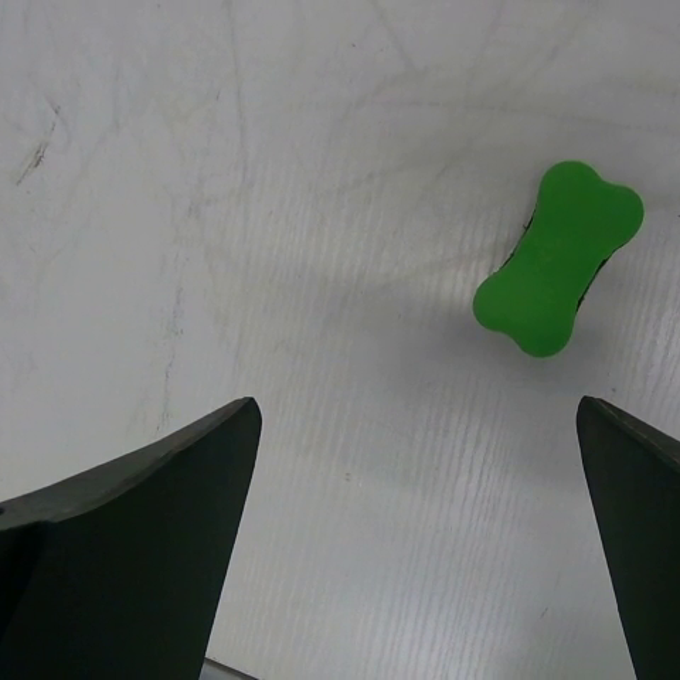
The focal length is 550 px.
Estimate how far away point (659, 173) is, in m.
0.216
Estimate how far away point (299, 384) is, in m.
0.262
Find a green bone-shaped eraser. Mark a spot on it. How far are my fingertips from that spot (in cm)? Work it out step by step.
Where the fingertips would meet: pixel (415, 412), depth ≈ 14.9 cm
Green bone-shaped eraser: pixel (558, 255), depth ≈ 21.0 cm
Ahead = object depth - fingertip depth = 21.0 - 14.9 = 6.1 cm
Right of the fingertips ≈ 5.4 cm
Down from the fingertips ≈ -5.2 cm
Total distance = √(ahead² + right² + down²) = √(6.1² + 5.4² + (-5.2)²) = 9.7 cm
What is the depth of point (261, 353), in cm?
26.5
